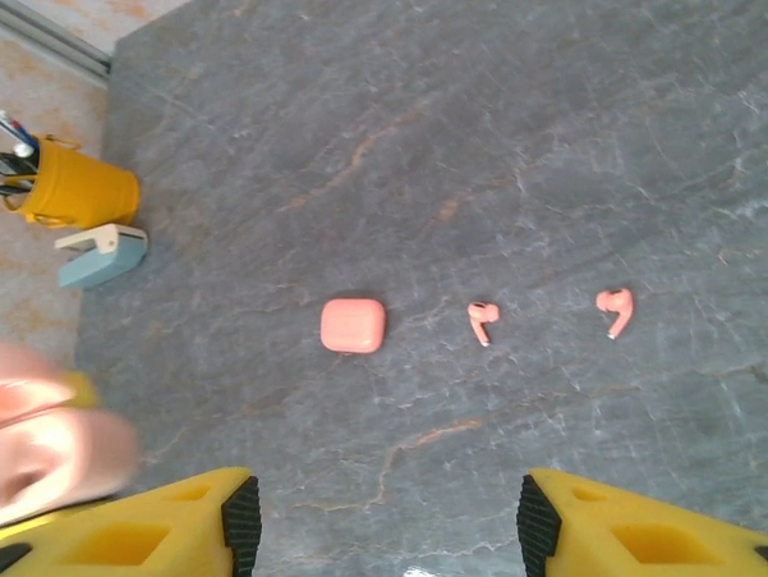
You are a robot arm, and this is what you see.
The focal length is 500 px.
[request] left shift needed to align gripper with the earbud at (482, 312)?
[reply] no
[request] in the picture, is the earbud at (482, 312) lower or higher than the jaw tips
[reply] higher
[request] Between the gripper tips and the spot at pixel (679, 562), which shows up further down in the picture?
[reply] the spot at pixel (679, 562)
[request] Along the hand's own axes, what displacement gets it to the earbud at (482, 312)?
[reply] right by 2.7 inches, down by 3.7 inches, forward by 10.2 inches
